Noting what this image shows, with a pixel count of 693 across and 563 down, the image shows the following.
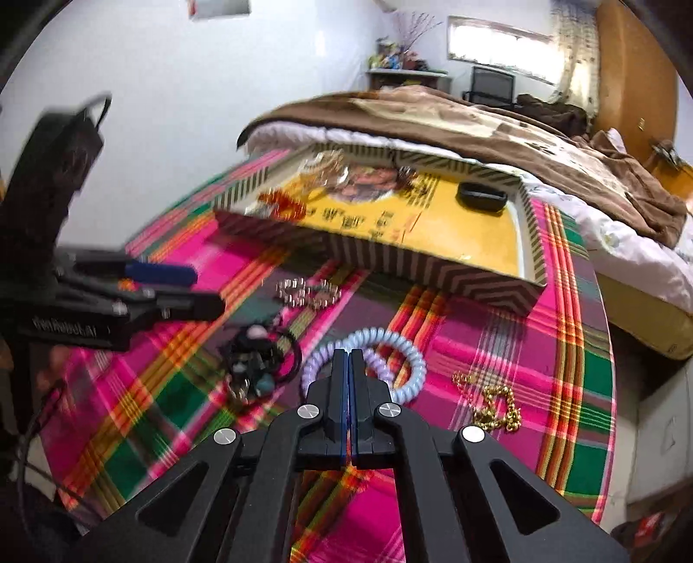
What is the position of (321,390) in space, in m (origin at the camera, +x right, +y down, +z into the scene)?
(-0.009, 0.037, 0.094)

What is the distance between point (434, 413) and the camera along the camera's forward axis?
0.14 meters

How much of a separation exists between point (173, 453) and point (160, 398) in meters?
0.04

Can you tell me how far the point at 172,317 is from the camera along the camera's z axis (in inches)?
4.58

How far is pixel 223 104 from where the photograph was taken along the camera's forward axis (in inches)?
43.88

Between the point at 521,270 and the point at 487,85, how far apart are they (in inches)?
105.36

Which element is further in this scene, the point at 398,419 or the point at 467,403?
the point at 467,403

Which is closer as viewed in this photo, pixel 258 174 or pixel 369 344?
pixel 369 344

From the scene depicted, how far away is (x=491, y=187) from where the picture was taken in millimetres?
290

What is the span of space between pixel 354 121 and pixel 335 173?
58.4cm

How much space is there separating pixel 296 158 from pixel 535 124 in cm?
179.4

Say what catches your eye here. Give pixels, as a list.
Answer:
- beaded gold chain (498, 403)
- ribbed pastel coil hair ties (403, 360)

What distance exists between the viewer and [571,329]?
16.0cm

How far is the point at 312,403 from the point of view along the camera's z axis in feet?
0.28

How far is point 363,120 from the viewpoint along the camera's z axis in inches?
29.73

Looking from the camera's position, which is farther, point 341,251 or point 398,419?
point 341,251

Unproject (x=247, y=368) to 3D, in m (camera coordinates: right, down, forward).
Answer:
(-0.058, 0.046, 0.147)

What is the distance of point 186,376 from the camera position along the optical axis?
0.16 metres
